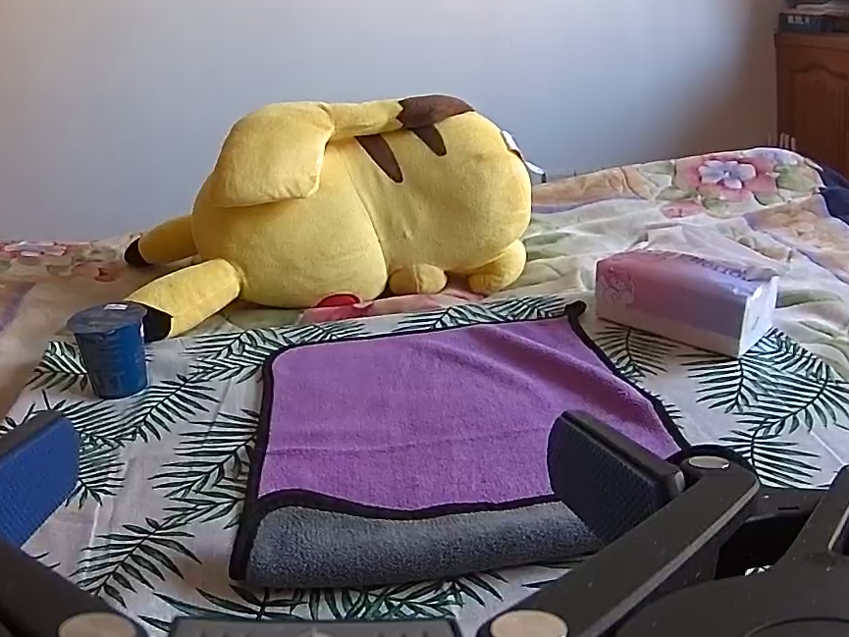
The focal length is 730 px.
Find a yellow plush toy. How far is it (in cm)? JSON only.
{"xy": [371, 207], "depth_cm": 78.8}
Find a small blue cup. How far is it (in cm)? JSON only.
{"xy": [111, 349], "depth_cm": 57.2}
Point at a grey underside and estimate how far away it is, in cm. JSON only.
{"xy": [420, 551], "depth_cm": 34.9}
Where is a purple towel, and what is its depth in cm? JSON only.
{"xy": [440, 413], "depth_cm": 50.9}
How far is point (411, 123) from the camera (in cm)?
80.7
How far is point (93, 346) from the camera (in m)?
0.570
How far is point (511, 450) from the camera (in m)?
0.455
